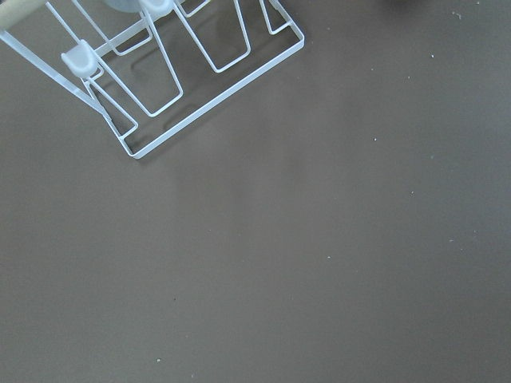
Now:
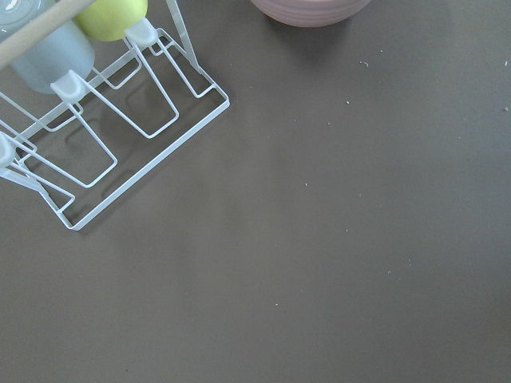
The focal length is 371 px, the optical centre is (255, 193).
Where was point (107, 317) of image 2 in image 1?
[160, 247]
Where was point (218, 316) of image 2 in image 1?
[268, 260]
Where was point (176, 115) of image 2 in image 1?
[247, 50]
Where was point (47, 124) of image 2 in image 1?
[116, 47]
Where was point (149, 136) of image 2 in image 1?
[218, 70]
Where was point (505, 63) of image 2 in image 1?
out of view
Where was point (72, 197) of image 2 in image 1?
[135, 124]
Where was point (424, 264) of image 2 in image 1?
[490, 237]
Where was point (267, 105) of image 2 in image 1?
[343, 50]
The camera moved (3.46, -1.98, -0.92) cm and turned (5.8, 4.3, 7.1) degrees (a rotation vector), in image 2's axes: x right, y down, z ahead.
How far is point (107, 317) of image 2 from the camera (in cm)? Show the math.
Same point in image 1: (160, 247)
Lens distortion: small
Corrected for the turn = (160, 247) rotated by (-5.8, -4.3, -7.1) degrees = (137, 301)
Parallax in x = 137 - 107 = 30 px
Pixels from centre = 137 - 255 = -118 px
Depth = (focal length × move right - pixels from centre × move ahead) / parallax = (371 × 3.46 - (-118) × (-0.92)) / 30 = (1283.66 - 108.56) / 30 = 1175.1 / 30 = 39.2 cm
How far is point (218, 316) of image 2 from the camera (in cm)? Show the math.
Same point in image 1: (268, 260)
Lens distortion: small
Corrected for the turn = (268, 260) rotated by (-5.8, -4.3, -7.1) degrees = (251, 299)
Parallax in x = 251 - 218 = 33 px
Pixels from centre = 251 - 255 = -4 px
Depth = (focal length × move right - pixels from centre × move ahead) / parallax = (371 × 3.46 - (-4) × (-0.92)) / 33 = (1283.66 - 3.68) / 33 = 1279.98 / 33 = 38.8 cm
